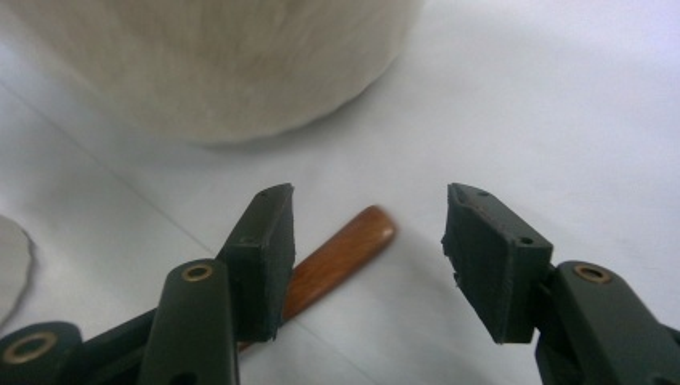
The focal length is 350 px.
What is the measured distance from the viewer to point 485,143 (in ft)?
0.473

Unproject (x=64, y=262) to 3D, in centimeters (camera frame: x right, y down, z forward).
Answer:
(-10.9, 2.8, 13.8)

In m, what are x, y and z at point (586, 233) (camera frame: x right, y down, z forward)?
(0.088, 0.015, 0.124)

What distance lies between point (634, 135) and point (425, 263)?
0.335 feet

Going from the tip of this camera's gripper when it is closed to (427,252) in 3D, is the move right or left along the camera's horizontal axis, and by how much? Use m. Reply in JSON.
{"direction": "right", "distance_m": 0.023}

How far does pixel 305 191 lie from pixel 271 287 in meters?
0.070

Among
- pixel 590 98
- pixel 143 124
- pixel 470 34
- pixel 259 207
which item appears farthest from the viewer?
pixel 470 34

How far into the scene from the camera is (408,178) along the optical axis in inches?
5.52

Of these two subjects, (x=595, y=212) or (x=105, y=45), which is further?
(x=595, y=212)

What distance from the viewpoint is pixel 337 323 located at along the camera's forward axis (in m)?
0.118

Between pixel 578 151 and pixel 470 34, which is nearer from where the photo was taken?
pixel 578 151

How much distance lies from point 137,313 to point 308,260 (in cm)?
6.6

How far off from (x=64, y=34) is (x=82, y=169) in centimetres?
9.3

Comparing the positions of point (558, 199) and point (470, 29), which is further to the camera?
point (470, 29)

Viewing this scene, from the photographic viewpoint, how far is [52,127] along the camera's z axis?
6.81 inches

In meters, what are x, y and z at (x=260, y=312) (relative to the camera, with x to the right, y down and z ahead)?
(-0.017, 0.025, 0.073)

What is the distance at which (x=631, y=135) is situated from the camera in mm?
140

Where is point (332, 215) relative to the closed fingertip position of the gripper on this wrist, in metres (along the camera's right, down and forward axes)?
(-0.011, 0.003, 0.024)

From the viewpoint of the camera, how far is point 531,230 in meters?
0.073

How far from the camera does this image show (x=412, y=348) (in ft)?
0.369

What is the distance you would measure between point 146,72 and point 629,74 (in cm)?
19.2

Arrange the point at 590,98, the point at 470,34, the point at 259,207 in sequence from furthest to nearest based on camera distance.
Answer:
the point at 470,34 > the point at 590,98 > the point at 259,207

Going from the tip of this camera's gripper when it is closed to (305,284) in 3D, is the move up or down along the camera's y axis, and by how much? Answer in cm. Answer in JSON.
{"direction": "down", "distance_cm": 2.6}

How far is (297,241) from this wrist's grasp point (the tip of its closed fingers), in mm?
34

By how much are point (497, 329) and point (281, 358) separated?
0.071 m

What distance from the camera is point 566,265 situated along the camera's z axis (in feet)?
0.223

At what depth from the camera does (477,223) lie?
0.081 metres
